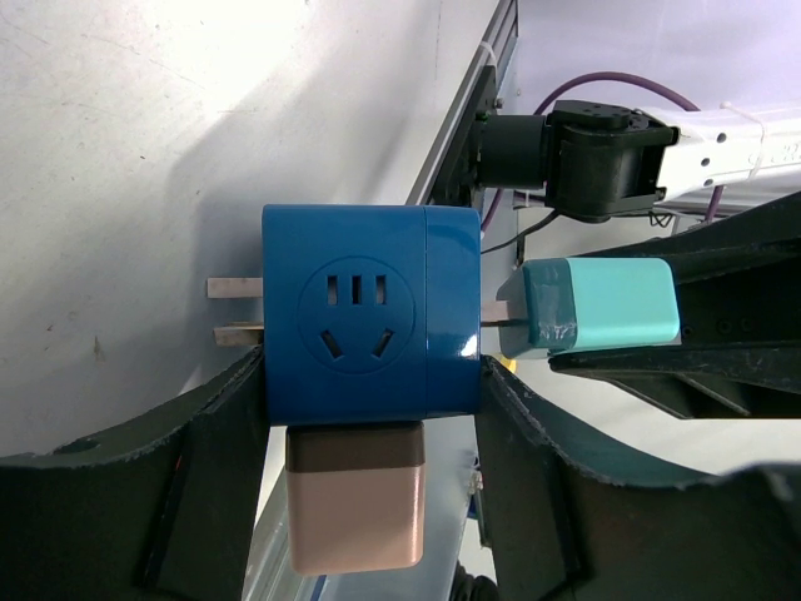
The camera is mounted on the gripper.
Input: Exceeds 8 centimeters in width: the blue cube socket adapter seen at (373, 287)? Return a boolean.
Output: False
Input: Camera-to-blue cube socket adapter seen at (373, 287) range, in centimetres?
Output: 12.9
